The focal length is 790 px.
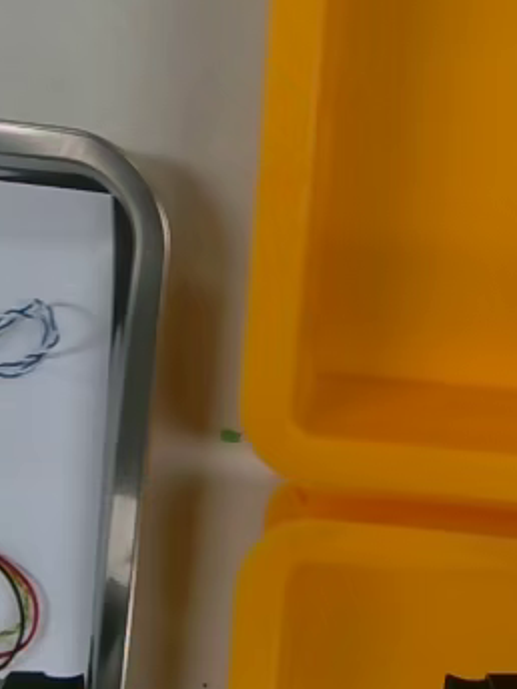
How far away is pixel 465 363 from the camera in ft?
0.990

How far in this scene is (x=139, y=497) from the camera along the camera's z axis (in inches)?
11.50

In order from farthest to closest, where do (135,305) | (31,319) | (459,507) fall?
(31,319)
(135,305)
(459,507)

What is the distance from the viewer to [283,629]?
0.856 feet

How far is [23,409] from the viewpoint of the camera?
1.044 feet

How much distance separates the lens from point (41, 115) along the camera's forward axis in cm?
29.8

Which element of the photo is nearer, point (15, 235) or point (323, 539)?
point (323, 539)

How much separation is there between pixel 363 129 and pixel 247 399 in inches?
4.48

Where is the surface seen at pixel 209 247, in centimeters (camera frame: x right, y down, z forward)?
(-1.9, -3.7, 30.3)

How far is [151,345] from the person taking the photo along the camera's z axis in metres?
0.281

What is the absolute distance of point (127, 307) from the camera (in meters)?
0.288

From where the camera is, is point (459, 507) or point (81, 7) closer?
point (459, 507)

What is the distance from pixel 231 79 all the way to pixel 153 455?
0.492 feet

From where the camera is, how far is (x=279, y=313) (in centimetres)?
23.8

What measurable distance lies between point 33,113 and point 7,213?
3.9cm

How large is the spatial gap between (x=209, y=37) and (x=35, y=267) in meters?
0.109

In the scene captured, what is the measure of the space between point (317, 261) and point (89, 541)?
0.498 feet

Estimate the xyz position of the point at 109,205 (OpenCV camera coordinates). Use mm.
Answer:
(-56, -52, 295)

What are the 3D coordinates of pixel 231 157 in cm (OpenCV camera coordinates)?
(-1.0, -7.1, 29.6)

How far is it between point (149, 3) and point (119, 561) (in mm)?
208

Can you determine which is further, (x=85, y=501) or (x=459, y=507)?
(x=85, y=501)

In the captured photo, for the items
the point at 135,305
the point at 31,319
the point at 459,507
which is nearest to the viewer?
the point at 459,507

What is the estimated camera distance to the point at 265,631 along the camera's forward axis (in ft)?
0.852
